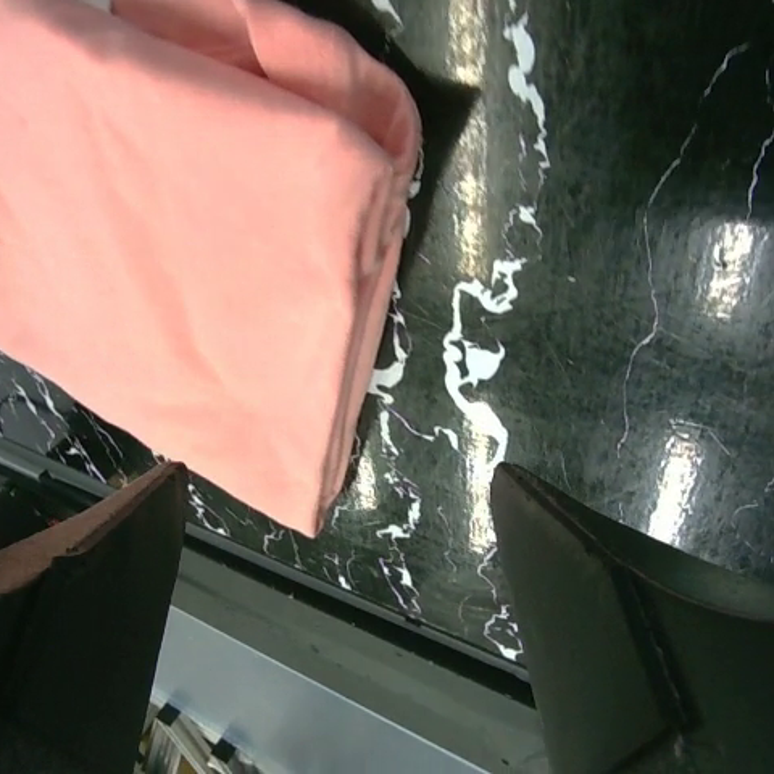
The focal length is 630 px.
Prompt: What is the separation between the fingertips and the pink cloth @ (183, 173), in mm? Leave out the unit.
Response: 122

